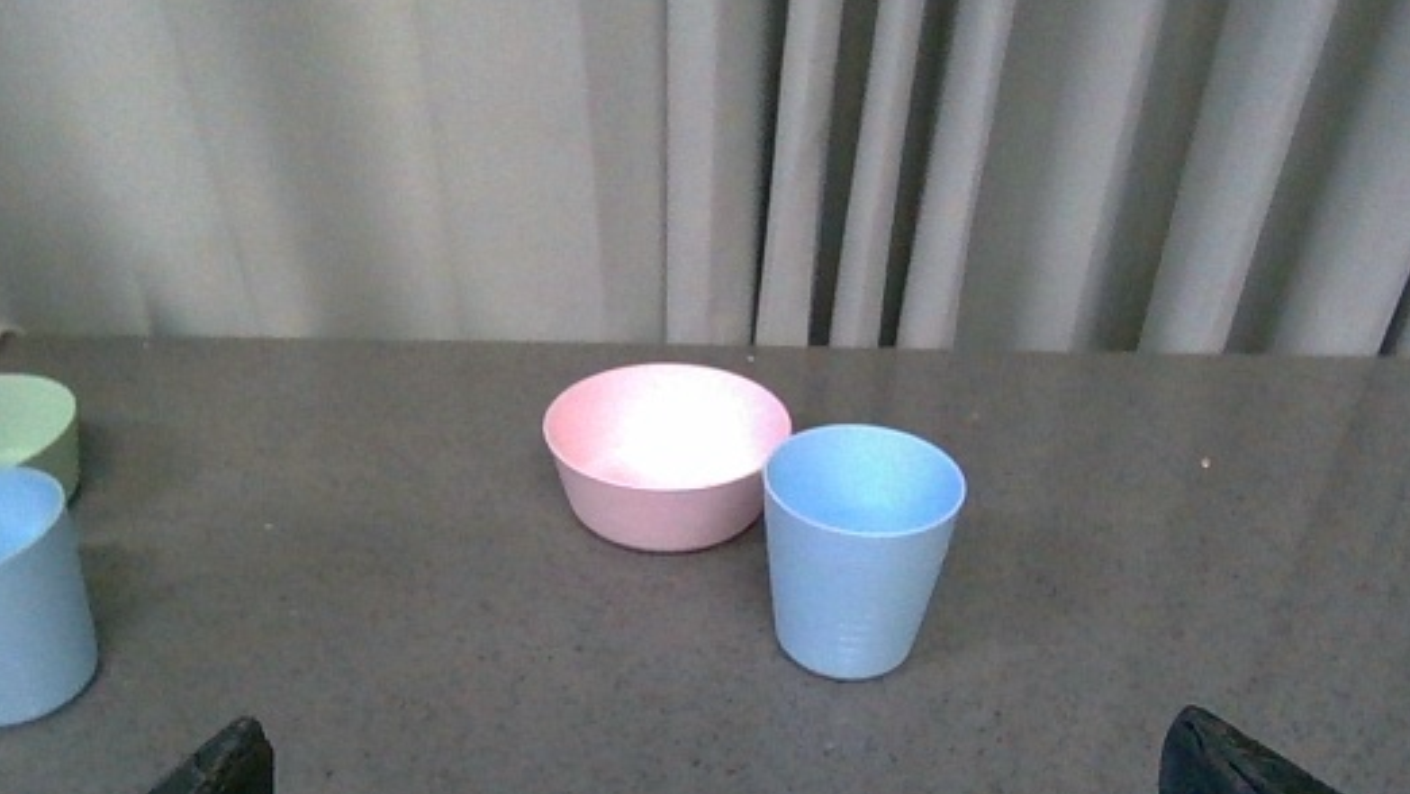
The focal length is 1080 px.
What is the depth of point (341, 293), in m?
0.723
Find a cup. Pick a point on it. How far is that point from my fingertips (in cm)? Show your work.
Where the fingertips would meet: pixel (708, 743), depth ≈ 10.0 cm
Cup: pixel (868, 500), depth ≈ 45.1 cm
Forward = object depth - fingertip depth = 45.1 - 10.0 = 35.1 cm
Right of the fingertips ≈ 9.4 cm
Down from the fingertips ≈ -2.3 cm
Distance = sqrt(forward^2 + right^2 + down^2) = sqrt(35.1^2 + 9.4^2 + (-2.3)^2) = 36.4 cm
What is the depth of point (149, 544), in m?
0.530
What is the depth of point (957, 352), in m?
0.699
